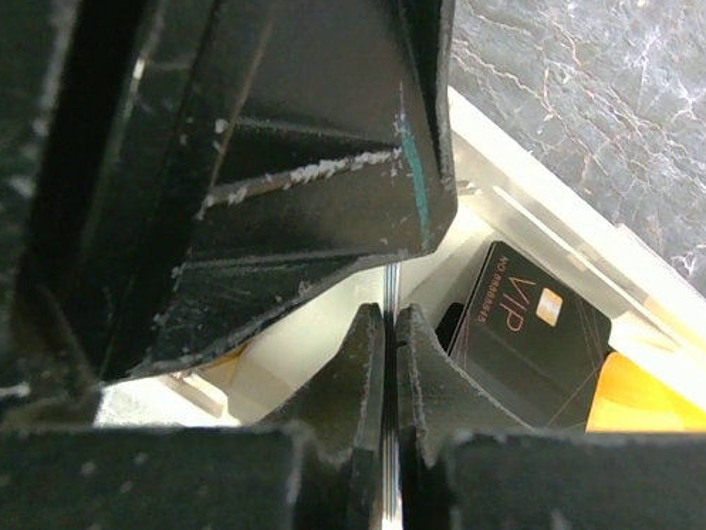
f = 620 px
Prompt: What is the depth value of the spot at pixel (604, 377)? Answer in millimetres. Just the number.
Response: 194

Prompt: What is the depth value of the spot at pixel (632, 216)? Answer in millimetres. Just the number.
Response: 216

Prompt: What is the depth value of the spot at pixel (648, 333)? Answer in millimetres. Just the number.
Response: 180

